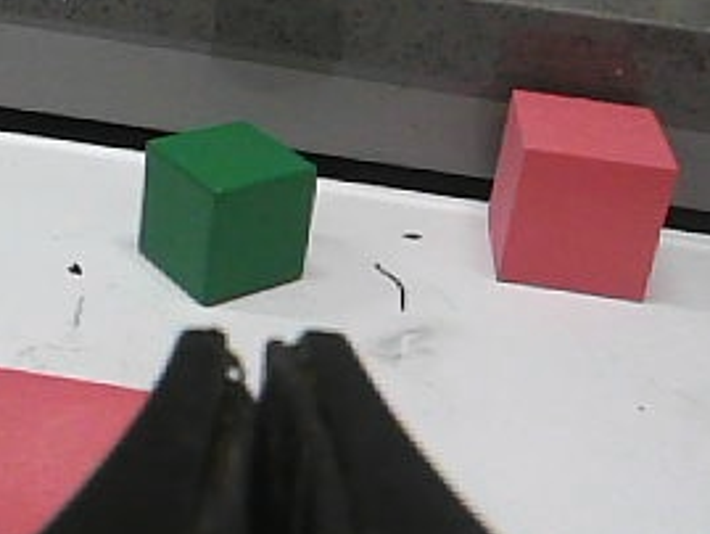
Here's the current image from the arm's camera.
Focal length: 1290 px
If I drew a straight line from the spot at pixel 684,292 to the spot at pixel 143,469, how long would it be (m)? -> Approximately 0.47 metres
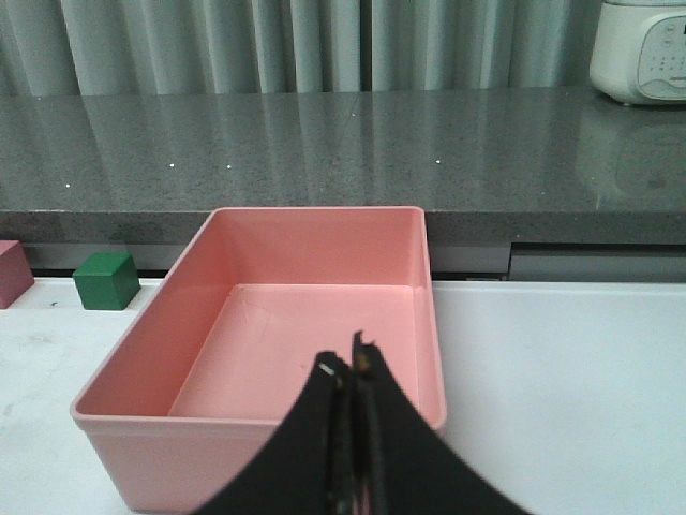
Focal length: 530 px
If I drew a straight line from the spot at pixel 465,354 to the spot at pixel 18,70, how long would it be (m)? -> Approximately 1.24 metres
